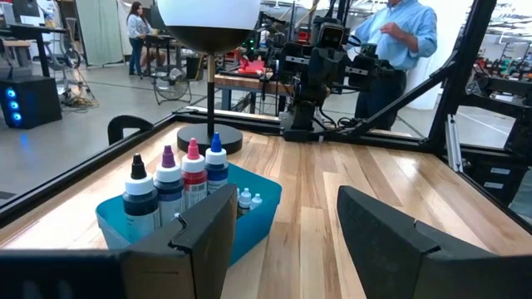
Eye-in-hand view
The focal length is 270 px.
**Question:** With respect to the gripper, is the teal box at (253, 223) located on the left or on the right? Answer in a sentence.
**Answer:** To bring the tool in line with the teal box at (253, 223), nudge it left.

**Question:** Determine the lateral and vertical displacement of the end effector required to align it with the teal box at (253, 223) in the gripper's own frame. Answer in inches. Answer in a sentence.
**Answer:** Aligning the claw with the teal box at (253, 223) in gripper coordinates takes 1.1 inches left and 5.2 inches down.

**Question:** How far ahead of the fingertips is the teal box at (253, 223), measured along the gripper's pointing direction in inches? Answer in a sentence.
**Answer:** For the fingertips to be even with the teal box at (253, 223), the arm must advance 6.7 inches.

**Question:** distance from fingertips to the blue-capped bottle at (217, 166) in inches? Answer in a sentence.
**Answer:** Distance from the claw tips to the blue-capped bottle at (217, 166) is estimated at 10.2 inches.

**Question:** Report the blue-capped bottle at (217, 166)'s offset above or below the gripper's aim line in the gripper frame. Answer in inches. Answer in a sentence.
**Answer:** For the arm to point straight at the blue-capped bottle at (217, 166), its up/down shift in the gripper frame is 3.3 inches down.

